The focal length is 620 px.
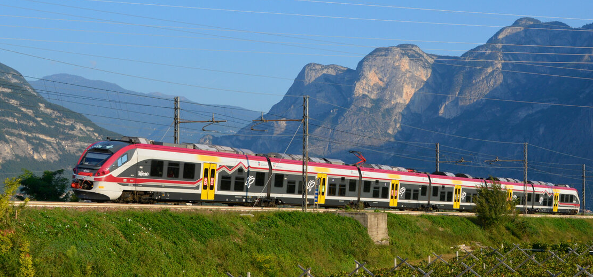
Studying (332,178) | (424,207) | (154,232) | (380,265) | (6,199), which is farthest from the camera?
(424,207)

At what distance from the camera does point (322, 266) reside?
36.1 m

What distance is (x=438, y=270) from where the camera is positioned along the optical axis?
2726 cm

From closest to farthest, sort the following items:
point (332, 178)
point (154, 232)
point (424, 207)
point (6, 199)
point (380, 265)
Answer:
point (6, 199), point (154, 232), point (380, 265), point (332, 178), point (424, 207)

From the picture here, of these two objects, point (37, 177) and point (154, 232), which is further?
point (37, 177)

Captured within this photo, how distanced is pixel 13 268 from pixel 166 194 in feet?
48.4

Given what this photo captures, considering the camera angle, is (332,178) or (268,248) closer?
(268,248)

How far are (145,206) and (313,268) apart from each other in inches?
394

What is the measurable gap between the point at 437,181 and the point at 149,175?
32.1m

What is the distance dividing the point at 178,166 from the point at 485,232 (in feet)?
103

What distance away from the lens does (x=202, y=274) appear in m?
28.6

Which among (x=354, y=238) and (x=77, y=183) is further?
(x=354, y=238)

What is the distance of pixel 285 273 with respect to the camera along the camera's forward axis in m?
32.4

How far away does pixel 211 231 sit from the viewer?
3245cm

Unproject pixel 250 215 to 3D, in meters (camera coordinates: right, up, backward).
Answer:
(-2.72, -4.62, -37.10)

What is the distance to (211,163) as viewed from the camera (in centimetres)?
3884

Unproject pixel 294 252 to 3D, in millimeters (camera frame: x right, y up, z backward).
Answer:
(-137, -6546, -35640)

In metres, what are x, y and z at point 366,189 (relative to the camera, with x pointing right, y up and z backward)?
(5.75, -4.15, -50.89)

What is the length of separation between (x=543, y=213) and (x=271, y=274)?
55.6 meters

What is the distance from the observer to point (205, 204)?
4051 centimetres

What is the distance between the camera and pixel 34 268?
2248 centimetres

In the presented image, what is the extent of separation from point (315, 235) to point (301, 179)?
7384 millimetres

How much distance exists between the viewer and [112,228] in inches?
1102
